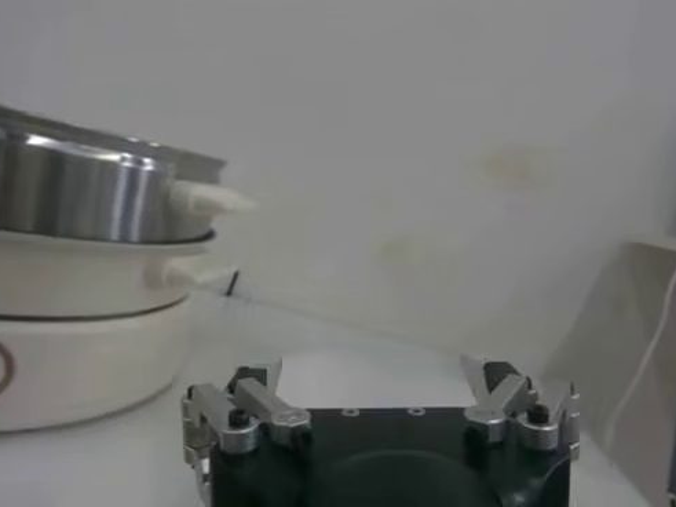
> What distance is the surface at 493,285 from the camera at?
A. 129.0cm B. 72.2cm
B
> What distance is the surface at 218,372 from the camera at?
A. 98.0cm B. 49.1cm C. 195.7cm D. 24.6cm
B
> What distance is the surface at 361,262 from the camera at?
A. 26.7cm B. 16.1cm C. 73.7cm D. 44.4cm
C
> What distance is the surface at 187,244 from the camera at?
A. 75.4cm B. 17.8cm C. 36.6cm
C
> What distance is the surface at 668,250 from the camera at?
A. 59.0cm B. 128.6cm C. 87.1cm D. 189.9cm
A
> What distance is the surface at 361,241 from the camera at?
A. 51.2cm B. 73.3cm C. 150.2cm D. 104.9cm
B
